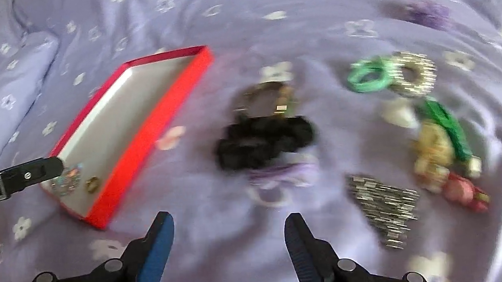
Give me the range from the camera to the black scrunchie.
205 mm.

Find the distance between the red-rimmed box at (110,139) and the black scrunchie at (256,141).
238 mm.

